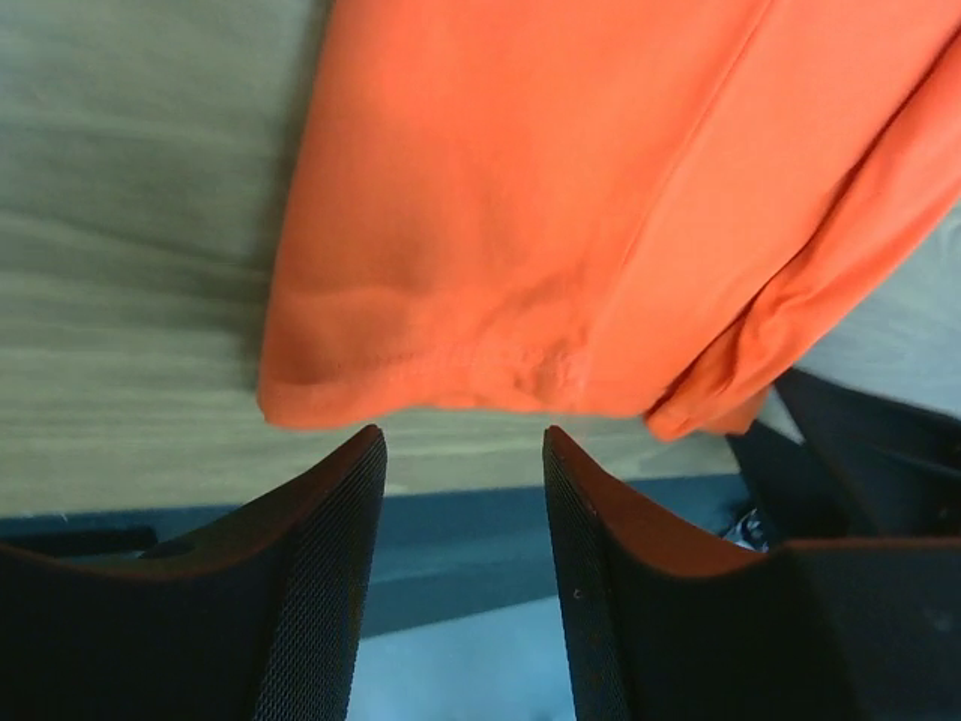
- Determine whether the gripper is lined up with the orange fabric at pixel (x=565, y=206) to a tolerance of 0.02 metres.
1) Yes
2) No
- 2) No
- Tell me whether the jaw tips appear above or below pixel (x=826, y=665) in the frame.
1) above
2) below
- 1) above
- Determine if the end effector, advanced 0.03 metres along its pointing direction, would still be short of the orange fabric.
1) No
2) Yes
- 2) Yes
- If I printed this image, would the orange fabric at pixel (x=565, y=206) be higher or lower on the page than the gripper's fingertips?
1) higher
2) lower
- 1) higher
